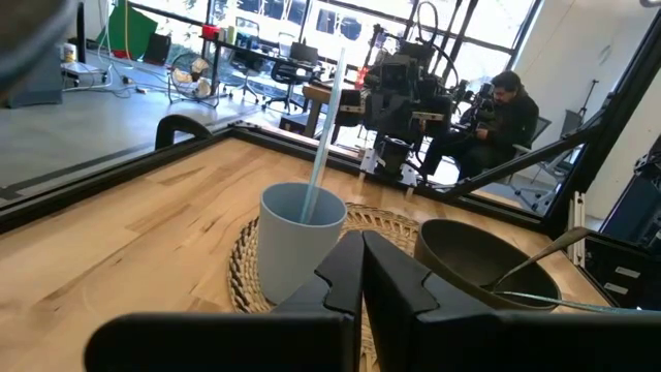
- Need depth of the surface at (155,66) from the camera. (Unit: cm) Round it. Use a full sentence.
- In this image, the depth of the surface at (155,66) is roughly 428 centimetres.
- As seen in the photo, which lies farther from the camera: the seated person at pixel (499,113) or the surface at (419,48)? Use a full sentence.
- Between the surface at (419,48) and the seated person at pixel (499,113), the one that lies farther from the camera is the seated person at pixel (499,113).
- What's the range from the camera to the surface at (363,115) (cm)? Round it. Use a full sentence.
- Looking through the camera, the surface at (363,115) is about 57 centimetres away.
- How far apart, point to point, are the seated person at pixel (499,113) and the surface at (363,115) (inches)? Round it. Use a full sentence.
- The estimated distance from the surface at (363,115) to the seated person at pixel (499,113) is 82 inches.
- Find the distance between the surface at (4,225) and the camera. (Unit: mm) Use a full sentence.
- The surface at (4,225) appears at a camera distance of 319 millimetres.
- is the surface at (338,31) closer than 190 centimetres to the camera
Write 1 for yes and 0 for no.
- 0
